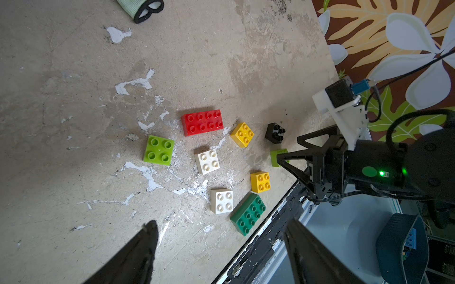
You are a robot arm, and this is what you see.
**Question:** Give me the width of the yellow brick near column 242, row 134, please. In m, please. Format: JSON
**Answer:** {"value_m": 0.037}

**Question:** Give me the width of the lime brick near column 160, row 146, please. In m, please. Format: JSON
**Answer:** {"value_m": 0.031}

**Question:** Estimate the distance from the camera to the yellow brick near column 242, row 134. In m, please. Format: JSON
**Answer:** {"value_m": 0.288}

